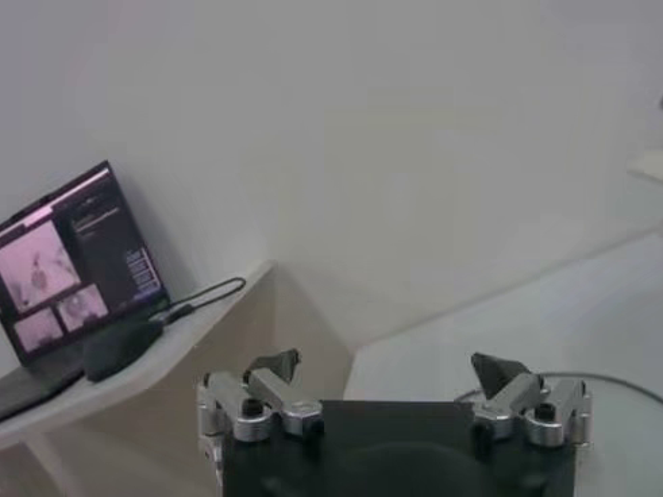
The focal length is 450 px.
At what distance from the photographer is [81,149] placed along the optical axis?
767mm

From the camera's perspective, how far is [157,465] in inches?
36.44

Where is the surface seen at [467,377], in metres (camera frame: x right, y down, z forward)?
(0.162, 0.153, 0.513)

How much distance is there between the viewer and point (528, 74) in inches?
22.63

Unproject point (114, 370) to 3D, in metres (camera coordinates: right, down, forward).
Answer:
(-0.225, 0.127, 0.480)

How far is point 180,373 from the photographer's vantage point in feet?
2.778

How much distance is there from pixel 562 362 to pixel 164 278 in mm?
643

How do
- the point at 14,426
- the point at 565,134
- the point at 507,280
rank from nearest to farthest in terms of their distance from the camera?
the point at 14,426 → the point at 565,134 → the point at 507,280

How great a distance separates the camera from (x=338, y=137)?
0.661 m

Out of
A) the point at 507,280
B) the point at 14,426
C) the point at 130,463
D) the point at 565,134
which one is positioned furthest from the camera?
the point at 130,463

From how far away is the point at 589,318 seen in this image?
1.618 ft

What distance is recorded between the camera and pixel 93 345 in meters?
0.515

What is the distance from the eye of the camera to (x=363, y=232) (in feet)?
2.275

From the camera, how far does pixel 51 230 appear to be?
79.0cm

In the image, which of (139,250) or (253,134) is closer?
(253,134)

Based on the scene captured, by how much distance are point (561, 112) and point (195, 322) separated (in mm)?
548

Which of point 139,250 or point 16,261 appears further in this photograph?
point 16,261

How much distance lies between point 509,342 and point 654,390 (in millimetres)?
185

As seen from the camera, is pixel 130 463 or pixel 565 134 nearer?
pixel 565 134

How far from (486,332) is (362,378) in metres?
0.190

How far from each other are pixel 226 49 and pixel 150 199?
0.274m

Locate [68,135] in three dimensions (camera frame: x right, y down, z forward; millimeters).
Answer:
(-431, -185, 766)

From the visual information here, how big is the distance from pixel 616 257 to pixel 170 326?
0.599 m
